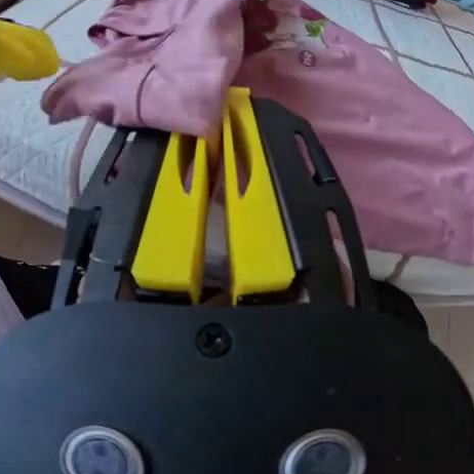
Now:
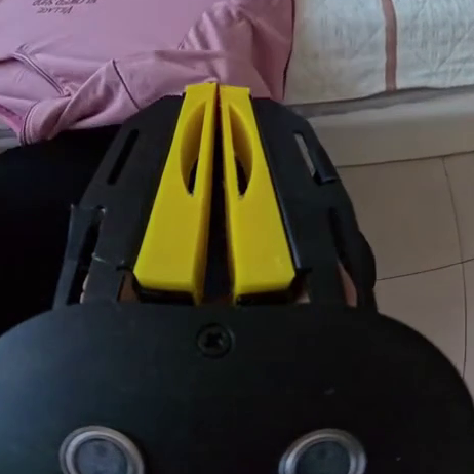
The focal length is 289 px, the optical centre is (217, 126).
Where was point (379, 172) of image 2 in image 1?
hidden
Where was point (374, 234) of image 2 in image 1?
hidden
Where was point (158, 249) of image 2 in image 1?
moved
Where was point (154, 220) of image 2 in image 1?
moved
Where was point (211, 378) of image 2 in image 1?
on the gripper
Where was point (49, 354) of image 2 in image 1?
on the gripper
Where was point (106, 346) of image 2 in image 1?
on the gripper
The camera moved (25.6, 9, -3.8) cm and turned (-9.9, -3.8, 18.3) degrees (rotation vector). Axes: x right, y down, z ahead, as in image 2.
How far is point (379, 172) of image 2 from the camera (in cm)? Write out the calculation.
Same point in image 1: hidden, so can't triangulate
Depth ≈ 74.4 cm
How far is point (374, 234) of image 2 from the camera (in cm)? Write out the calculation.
Same point in image 1: hidden, so can't triangulate
Depth ≈ 67.8 cm
